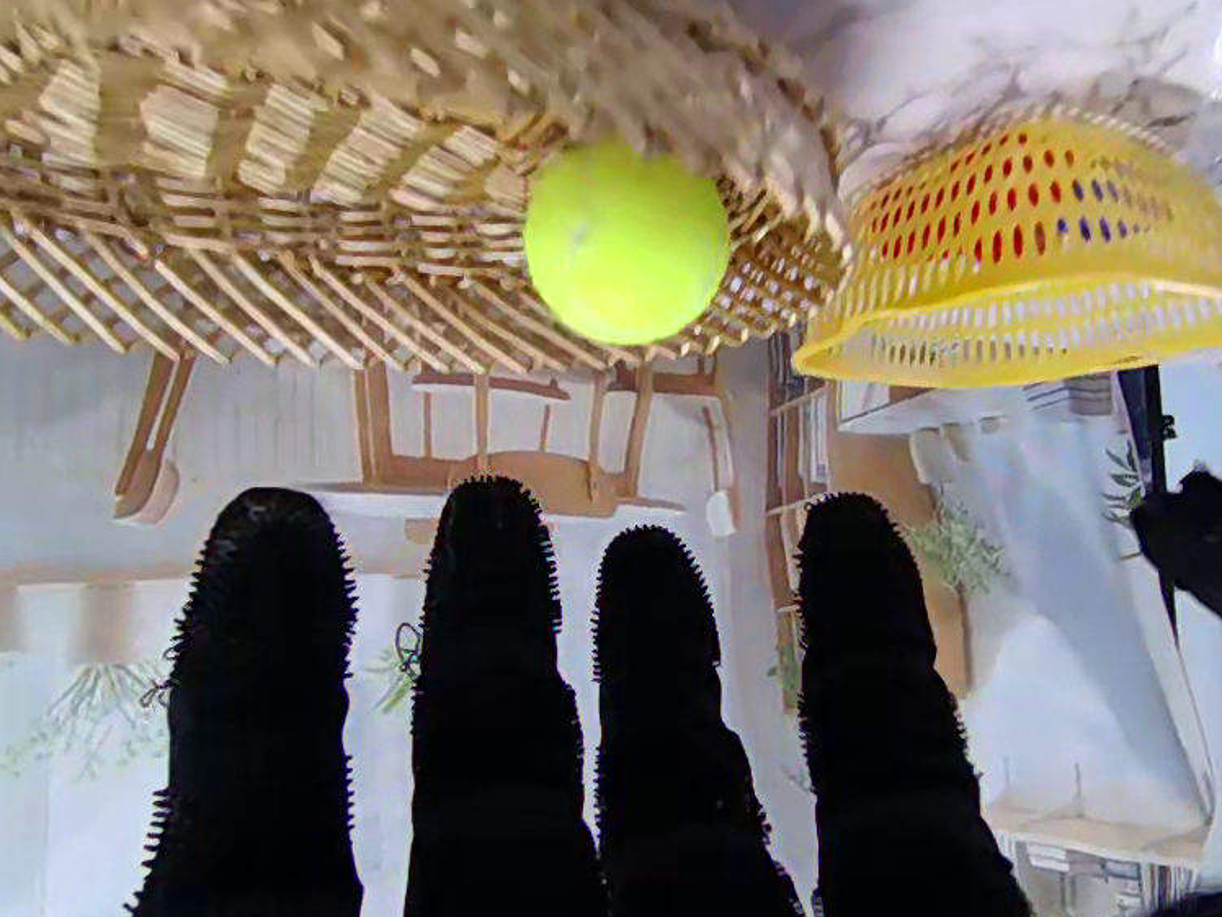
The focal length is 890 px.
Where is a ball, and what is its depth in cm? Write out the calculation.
Pixel: (624, 216)
Opposite edges: (525, 242), (729, 242)
Size in pixels = 729 - 525 = 204 px
Physical size ~ 6.2 cm
Depth = focal length * physical size / size in pixels = 890 * 6.2 / 204 = 27.0 cm
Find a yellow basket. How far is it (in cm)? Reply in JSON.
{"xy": [1052, 265], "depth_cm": 28.0}
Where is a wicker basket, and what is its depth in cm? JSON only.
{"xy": [138, 93], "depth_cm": 25.2}
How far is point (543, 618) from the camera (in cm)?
11.3
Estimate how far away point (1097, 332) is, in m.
0.41
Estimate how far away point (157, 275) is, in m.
0.31
